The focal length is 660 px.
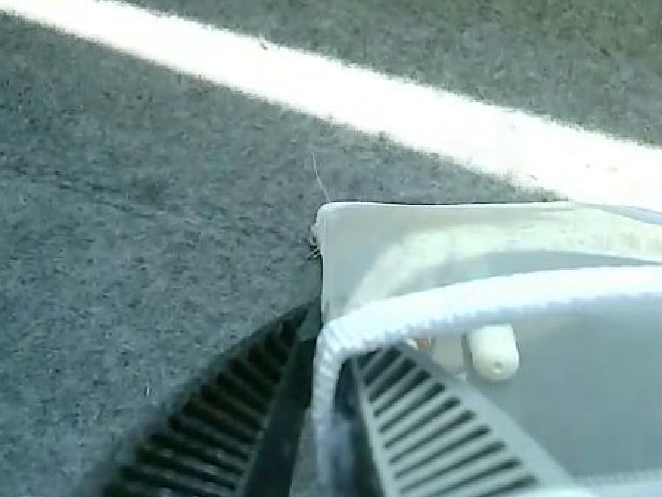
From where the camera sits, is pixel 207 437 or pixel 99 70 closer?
pixel 207 437

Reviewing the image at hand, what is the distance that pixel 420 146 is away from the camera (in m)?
0.314

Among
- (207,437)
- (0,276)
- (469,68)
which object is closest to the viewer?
(207,437)

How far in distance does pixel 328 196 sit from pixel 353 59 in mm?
71

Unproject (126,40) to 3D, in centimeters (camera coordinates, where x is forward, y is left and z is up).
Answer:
(32.2, 9.9, 10.1)

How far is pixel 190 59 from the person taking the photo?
0.320 m

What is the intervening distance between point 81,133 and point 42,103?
0.080 ft

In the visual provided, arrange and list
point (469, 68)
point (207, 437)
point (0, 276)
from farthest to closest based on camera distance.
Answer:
point (469, 68) → point (0, 276) → point (207, 437)

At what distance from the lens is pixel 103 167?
1.009 ft

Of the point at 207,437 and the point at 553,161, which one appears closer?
the point at 207,437

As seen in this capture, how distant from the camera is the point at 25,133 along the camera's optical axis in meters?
0.311

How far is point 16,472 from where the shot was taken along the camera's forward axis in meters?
0.278

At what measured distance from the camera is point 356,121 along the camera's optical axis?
31.5cm

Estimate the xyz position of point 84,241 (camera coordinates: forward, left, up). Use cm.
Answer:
(30.0, 10.9, 0.3)

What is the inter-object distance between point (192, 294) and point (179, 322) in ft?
0.043

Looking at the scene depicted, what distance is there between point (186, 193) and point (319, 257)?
0.068 m

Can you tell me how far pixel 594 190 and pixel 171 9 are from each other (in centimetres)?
22.2

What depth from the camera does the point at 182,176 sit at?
307 millimetres

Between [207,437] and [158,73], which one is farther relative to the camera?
[158,73]

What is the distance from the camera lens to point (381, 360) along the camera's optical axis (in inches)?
4.56

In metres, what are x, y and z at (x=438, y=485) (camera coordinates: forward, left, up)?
(0.086, -0.014, -0.030)

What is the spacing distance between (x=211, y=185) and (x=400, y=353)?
0.675 ft

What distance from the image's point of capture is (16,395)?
0.285m
